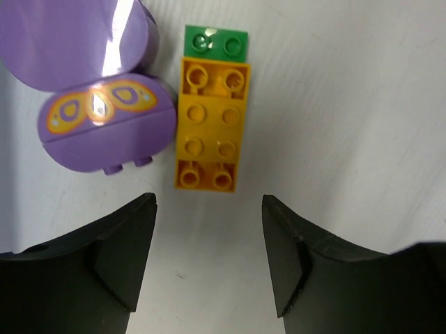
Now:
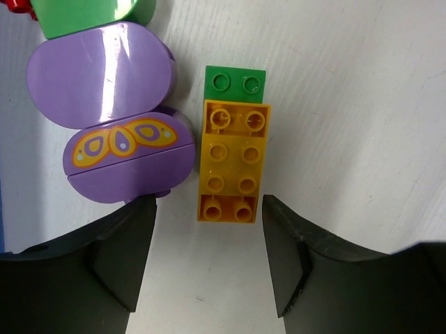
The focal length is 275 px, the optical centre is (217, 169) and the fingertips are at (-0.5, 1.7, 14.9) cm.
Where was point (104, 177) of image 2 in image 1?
[82, 143]
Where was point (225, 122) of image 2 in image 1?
[203, 82]
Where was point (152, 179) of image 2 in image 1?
[131, 146]
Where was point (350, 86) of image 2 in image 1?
[337, 54]
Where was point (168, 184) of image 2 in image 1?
[147, 151]
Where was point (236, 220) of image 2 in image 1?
[215, 188]
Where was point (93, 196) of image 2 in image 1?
[70, 164]
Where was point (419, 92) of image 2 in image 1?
[406, 63]
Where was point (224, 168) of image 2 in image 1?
[202, 130]
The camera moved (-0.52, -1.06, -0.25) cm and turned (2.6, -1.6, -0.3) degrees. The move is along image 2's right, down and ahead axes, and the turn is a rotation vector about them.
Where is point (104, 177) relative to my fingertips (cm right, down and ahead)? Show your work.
Same point in image 1: (82, 143)
Lens distortion: small
Corrected for the turn = (82, 143) rotated by (-2.6, 1.6, 0.3) degrees = (92, 155)
Disparity in y = 155 − 177 = -22 px
Pixels from centre = 155 − 169 = -14 px
Depth = (focal length × move down − pixels from centre × move ahead) ÷ disparity = (275 × (-1.06) − (-14) × (-0.25)) ÷ (-22) = (-291.5 − 3.5) ÷ (-22) = -295 ÷ (-22) = 13.4 cm
Right of the camera = (x − centre x) × depth ÷ focal length = (104 − 217) × 13.4 ÷ 275 = -5.5 cm
Down from the camera = (y − centre y) × depth ÷ focal length = (177 − 169) × 13.4 ÷ 275 = 0.4 cm
From the fingertips = (right, down, depth) − fingertips = (-5.5, 0.4, 13.4) − (-0.5, 1.7, 14.9) = (-5.0, -1.3, -1.5) cm
Would closing now pinch that exact spot? no
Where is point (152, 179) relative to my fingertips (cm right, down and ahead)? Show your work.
Same point in image 1: (131, 146)
Lens distortion: small
Corrected for the turn = (131, 146) rotated by (-2.6, 1.6, 0.3) degrees = (140, 158)
Disparity in y = 158 − 179 = -21 px
Pixels from centre = 158 − 169 = -11 px
Depth = (focal length × move down − pixels from centre × move ahead) ÷ disparity = (275 × (-1.06) − (-11) × (-0.25)) ÷ (-21) = (-291.5 − 2.75) ÷ (-21) = -294.25 ÷ (-21) = 14.0 cm
Right of the camera = (x − centre x) × depth ÷ focal length = (152 − 217) × 14.0 ÷ 275 = -3.3 cm
Down from the camera = (y − centre y) × depth ÷ focal length = (179 − 169) × 14.0 ÷ 275 = 0.5 cm
From the fingertips = (right, down, depth) − fingertips = (-3.3, 0.5, 14.0) − (-0.5, 1.7, 14.9) = (-2.8, -1.2, -0.9) cm
Would closing now pinch that exact spot? maybe
